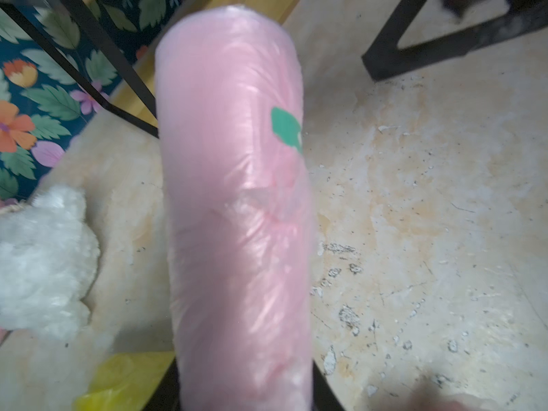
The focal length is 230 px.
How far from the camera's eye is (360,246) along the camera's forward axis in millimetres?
218

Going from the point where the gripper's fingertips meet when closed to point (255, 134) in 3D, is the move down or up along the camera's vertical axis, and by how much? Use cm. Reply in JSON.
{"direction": "up", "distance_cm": 7.0}

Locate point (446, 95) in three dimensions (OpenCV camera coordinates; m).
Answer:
(0.173, -0.105, 0.259)

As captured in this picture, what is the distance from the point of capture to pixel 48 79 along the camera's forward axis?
338mm

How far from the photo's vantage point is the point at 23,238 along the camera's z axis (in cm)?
18.7

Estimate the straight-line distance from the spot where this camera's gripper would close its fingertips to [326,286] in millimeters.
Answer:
130

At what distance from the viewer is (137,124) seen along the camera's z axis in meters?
0.326

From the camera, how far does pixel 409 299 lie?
0.646ft

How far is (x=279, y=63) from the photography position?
75 millimetres

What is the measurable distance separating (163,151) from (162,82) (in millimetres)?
21

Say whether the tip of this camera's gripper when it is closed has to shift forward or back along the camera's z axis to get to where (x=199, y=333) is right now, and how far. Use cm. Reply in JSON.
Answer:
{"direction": "back", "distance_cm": 4.2}

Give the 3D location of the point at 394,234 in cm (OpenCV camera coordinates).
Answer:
(10.4, 2.4, 21.7)

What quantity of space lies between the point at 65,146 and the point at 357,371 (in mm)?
545

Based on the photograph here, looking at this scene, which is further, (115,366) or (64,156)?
(64,156)

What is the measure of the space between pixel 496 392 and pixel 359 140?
20.8 centimetres

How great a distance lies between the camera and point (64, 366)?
0.223 meters

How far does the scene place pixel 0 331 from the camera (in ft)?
0.748

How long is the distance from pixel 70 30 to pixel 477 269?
1.972 ft

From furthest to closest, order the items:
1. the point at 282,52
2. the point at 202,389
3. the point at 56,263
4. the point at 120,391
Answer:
the point at 56,263
the point at 120,391
the point at 282,52
the point at 202,389

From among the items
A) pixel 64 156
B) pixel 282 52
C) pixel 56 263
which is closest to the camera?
pixel 282 52

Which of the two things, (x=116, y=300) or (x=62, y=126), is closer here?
(x=116, y=300)

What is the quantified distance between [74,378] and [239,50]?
1.076ft

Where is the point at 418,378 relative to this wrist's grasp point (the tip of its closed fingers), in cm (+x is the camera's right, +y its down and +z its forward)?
(11.4, 6.5, 8.4)

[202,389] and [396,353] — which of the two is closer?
[202,389]

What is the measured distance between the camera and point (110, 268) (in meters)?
0.256

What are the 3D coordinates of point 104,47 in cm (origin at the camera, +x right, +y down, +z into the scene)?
(-13.6, -11.9, 17.0)

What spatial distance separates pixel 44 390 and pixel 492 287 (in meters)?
0.429
